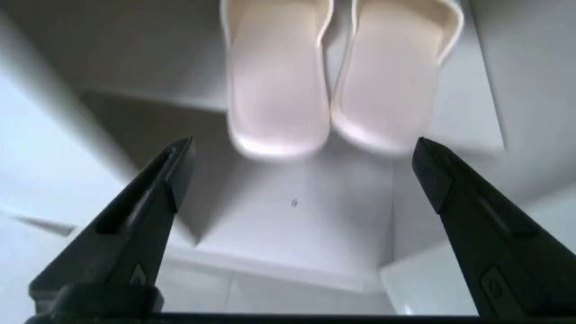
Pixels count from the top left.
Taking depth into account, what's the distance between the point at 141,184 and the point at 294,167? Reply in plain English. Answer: 13.6 inches
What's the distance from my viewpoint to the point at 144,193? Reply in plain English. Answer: 3.4 inches, roughly.
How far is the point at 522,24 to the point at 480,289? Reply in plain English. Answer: 9.3 inches or so.
